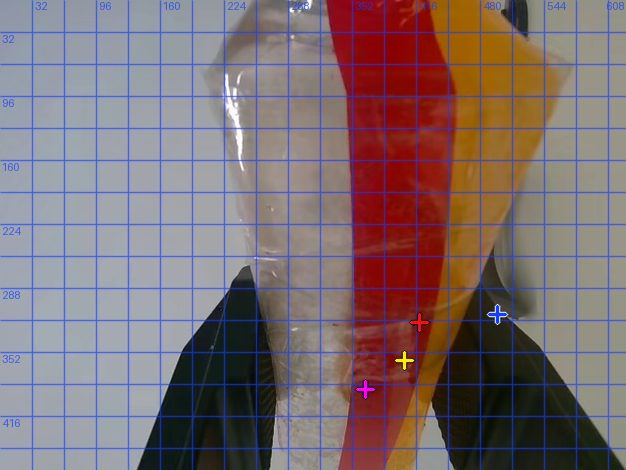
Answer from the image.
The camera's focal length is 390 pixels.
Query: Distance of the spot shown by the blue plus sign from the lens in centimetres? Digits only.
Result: 6.7
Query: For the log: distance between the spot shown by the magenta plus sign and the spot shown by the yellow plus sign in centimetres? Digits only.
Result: 0.9
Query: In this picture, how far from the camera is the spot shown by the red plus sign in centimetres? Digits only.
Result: 6.3
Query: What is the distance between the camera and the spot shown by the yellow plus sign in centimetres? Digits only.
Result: 6.6
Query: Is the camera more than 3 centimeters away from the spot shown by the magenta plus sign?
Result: Yes
